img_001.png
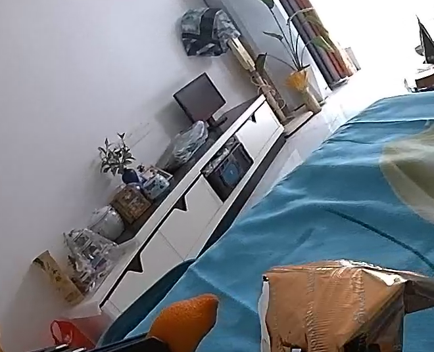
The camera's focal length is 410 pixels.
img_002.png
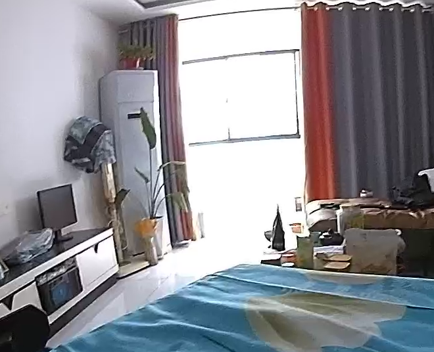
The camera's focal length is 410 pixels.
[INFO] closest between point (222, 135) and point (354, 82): point (354, 82)
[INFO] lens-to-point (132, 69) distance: 3.740 metres
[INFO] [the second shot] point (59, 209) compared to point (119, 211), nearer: point (59, 209)
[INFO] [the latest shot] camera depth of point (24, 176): 2.580 metres
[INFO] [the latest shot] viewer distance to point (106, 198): 3.346 metres
